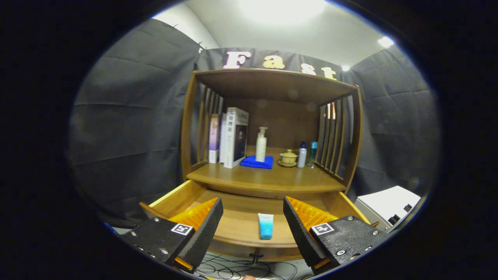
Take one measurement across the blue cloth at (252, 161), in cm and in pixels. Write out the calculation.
Physical span ≈ 14.1 cm
Endpoints: (241, 161), (272, 162)
Span in the image = √((272 − 241)² + (162 − 161)²) = 31 px
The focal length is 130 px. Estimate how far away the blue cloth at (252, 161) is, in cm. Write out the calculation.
Distance = focal length × physical span / span in the image = 130 × 14.1 / 31 = 59.1 cm
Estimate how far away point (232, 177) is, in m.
0.41
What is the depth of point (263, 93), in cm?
53.9
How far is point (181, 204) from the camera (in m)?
0.31
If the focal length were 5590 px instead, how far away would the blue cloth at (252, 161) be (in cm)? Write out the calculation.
Distance = focal length × physical span / span in the image = 5590 × 14.1 / 31 = 2542.5 cm
